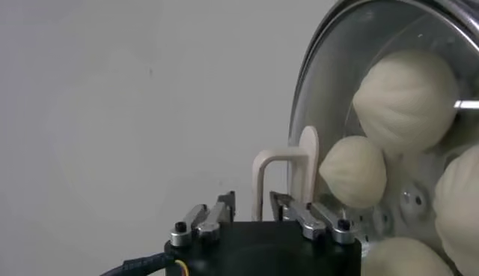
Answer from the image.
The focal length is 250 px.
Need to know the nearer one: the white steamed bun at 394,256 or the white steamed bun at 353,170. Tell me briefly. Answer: The white steamed bun at 394,256 is closer to the camera.
